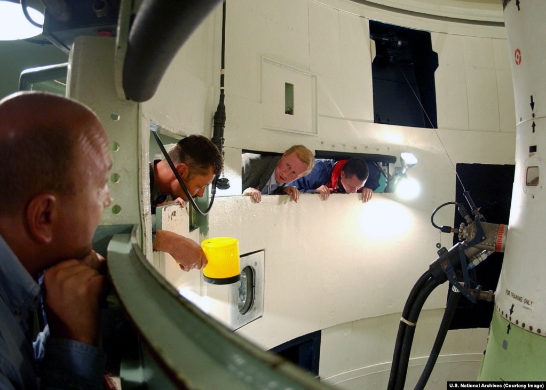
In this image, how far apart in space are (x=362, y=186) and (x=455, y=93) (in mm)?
1279

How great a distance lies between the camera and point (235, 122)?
1656mm

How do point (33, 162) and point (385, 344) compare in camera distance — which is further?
point (385, 344)

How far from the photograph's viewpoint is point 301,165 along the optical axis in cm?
184

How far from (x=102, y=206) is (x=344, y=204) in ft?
6.44

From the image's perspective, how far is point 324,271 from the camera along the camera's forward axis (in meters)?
2.15

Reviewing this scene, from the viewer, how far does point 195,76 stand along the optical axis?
1.31m

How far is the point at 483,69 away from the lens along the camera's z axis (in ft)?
8.46

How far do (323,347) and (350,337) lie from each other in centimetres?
28

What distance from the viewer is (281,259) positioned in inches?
75.9

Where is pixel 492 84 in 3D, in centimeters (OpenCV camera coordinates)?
(203, -102, 259)

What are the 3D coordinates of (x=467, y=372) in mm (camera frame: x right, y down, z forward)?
(1851, 1688, 2660)

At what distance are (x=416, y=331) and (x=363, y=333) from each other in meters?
0.57

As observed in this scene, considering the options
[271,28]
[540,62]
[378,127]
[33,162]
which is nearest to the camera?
[33,162]

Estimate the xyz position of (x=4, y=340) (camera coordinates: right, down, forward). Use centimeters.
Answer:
(-33, 18, 34)

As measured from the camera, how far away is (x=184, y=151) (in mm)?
1152

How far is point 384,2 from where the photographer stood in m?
2.35

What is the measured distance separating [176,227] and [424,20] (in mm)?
2750

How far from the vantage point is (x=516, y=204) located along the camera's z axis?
4.18 feet

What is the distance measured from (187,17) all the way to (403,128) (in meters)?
2.52

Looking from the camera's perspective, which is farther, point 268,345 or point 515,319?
point 268,345

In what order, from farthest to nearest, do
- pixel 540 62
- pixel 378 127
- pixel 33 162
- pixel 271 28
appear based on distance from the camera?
pixel 378 127, pixel 271 28, pixel 540 62, pixel 33 162

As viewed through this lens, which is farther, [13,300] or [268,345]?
[268,345]
